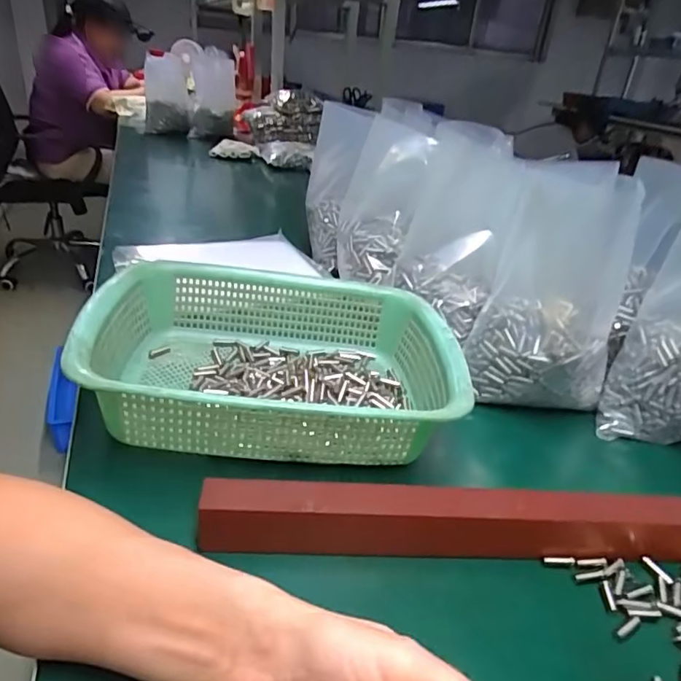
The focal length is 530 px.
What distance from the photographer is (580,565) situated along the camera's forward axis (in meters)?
0.356

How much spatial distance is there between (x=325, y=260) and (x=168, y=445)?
458mm

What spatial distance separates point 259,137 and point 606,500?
1369 millimetres

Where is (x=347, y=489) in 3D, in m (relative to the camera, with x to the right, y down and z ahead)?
(0.004, 0.095, 0.340)

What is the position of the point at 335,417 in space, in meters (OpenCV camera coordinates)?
(-0.004, 0.053, 0.368)

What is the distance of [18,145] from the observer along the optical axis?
191.7 centimetres

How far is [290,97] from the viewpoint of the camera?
146.1cm

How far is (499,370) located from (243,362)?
9.58 inches

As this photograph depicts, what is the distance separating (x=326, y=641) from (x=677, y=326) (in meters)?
0.427

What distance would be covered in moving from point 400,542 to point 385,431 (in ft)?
0.256

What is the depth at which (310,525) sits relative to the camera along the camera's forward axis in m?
0.327

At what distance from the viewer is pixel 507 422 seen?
20.29 inches

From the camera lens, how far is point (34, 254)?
2300 mm

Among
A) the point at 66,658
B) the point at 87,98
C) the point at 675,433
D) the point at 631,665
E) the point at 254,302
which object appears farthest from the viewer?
the point at 87,98

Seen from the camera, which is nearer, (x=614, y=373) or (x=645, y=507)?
(x=645, y=507)

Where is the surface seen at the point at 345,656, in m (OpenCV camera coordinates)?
(0.002, 0.118, 0.199)

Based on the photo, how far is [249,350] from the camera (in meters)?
0.527

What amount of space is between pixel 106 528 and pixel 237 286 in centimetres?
43.2

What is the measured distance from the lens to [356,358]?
54.8cm

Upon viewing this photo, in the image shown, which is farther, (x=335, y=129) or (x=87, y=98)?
(x=87, y=98)

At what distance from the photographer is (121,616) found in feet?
0.782

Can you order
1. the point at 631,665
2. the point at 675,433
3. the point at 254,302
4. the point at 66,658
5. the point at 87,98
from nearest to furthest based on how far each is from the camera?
the point at 66,658
the point at 631,665
the point at 675,433
the point at 254,302
the point at 87,98

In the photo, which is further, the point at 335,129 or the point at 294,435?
the point at 335,129
